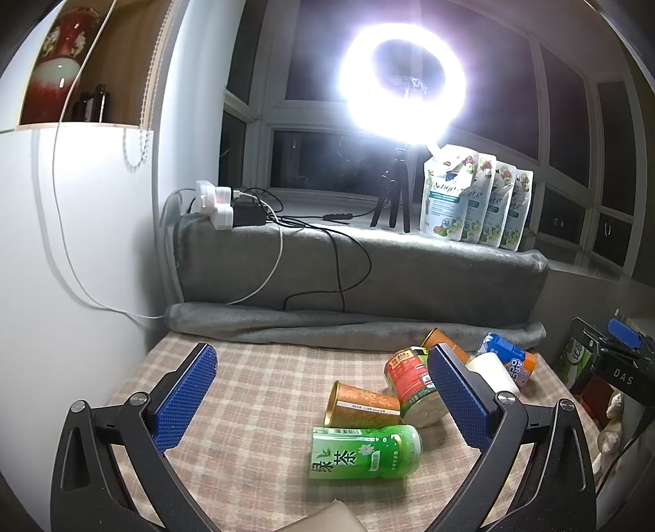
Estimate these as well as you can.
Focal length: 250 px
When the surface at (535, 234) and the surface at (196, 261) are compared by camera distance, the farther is the surface at (535, 234).
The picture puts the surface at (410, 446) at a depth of 20 centimetres.
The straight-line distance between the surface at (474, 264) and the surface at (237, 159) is 99 centimetres.
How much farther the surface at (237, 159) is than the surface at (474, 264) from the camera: 56 centimetres.
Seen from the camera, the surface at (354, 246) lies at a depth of 42 centimetres.
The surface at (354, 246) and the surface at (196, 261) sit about 29 centimetres from each other.
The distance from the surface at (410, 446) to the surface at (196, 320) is 39 centimetres.
